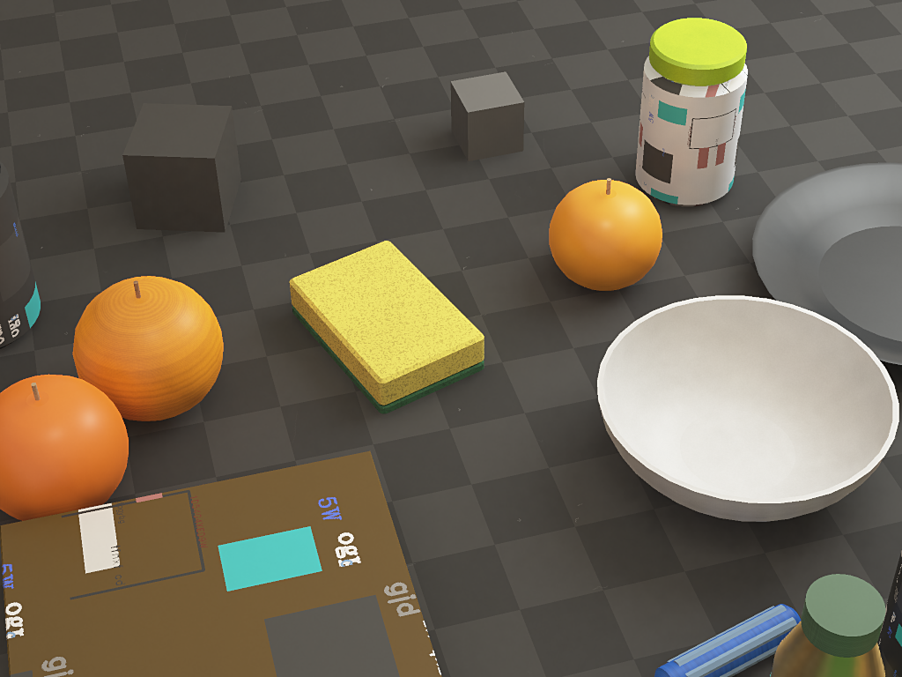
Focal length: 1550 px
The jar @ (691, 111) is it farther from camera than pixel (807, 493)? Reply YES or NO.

YES

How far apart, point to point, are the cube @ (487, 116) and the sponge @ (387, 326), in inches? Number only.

8.2

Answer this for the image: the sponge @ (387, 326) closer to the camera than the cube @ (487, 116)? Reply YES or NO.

YES

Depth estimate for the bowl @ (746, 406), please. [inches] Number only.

33.7

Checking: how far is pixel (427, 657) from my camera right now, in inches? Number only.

27.5

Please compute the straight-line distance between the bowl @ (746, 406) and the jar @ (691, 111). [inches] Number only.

7.8

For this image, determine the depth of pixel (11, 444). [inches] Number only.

29.8

